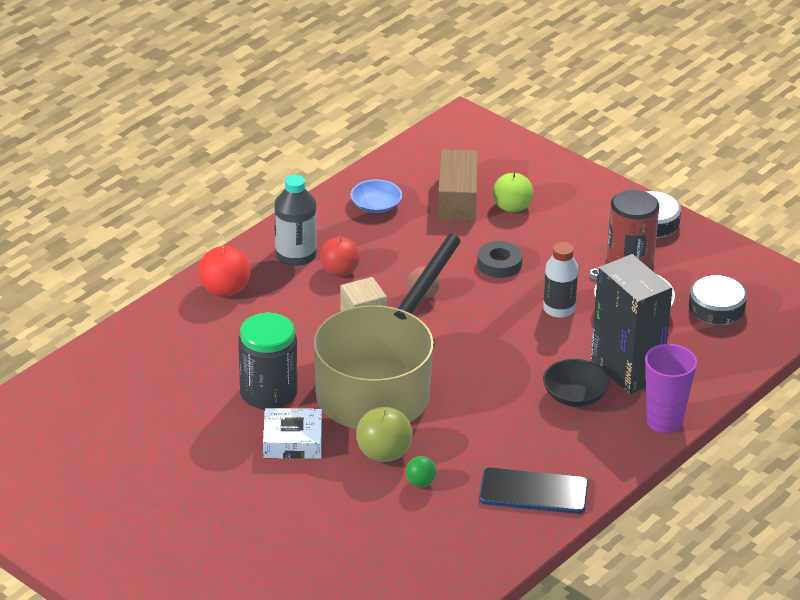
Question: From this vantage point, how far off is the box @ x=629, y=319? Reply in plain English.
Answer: Relative to the camera, the box @ x=629, y=319 sits at a depth of 3.64 m.

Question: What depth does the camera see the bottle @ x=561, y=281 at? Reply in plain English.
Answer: The image puts the bottle @ x=561, y=281 at a depth of 3.81 m.

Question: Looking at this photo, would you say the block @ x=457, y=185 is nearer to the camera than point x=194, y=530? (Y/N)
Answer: N

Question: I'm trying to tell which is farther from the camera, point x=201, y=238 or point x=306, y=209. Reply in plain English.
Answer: Between point x=201, y=238 and point x=306, y=209, the greater distance from the camera belongs to point x=201, y=238.

